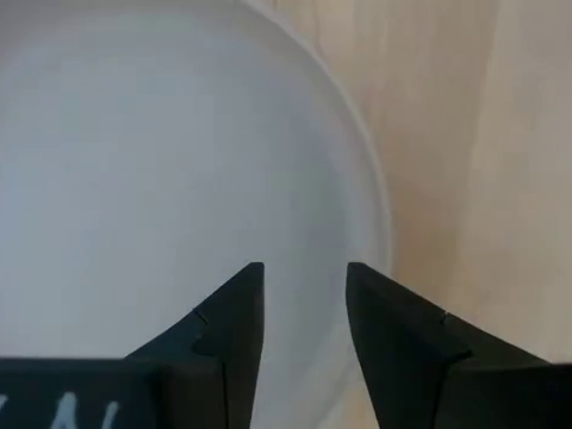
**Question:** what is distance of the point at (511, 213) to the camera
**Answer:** about 125 mm

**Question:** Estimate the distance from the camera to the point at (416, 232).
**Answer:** about 127 mm

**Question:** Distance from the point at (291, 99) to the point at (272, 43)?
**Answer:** about 20 mm

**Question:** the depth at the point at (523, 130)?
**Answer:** about 124 mm

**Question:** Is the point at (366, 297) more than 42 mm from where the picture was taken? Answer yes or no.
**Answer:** yes

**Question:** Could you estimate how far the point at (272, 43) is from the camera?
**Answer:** about 129 mm

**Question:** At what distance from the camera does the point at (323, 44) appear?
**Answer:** about 128 mm

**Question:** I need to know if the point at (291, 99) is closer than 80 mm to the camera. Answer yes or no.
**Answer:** no

